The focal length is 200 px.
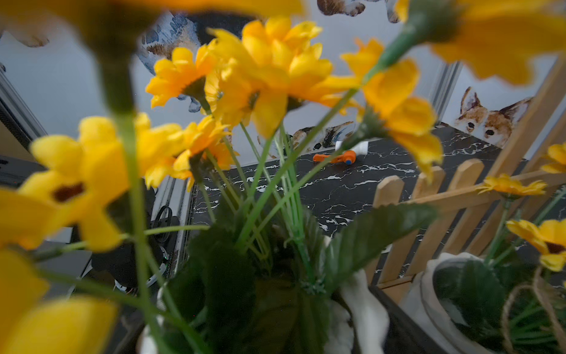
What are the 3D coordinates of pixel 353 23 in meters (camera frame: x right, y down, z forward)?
(0.155, -0.321, 0.472)

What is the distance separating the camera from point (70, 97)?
42.7 centimetres

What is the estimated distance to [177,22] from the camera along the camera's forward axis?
1.336 feet

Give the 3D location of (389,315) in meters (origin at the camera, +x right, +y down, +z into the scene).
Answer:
(0.039, 0.048, 0.077)

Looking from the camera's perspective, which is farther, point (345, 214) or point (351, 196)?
point (351, 196)

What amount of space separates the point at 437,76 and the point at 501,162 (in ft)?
1.774

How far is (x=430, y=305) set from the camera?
0.157 meters

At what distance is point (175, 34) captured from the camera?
0.415m

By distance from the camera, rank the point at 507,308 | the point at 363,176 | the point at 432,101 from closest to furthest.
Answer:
the point at 507,308, the point at 363,176, the point at 432,101

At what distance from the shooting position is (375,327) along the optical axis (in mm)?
71

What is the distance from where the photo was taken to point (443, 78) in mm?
594

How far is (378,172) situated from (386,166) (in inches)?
1.30

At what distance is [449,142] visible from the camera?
1.744 ft

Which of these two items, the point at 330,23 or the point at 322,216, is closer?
the point at 322,216

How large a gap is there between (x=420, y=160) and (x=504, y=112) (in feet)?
2.155

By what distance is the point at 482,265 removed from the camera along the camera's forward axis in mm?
159

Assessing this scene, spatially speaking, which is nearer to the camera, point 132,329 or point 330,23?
point 132,329

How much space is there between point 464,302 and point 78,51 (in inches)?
26.97

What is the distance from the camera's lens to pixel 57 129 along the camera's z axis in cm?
44.5

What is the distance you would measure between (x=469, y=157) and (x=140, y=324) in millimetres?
628

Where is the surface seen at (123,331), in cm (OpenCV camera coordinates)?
(-17.8, 16.1, 21.5)

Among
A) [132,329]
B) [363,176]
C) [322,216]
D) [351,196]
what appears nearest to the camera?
[132,329]

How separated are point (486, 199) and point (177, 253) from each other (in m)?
0.380
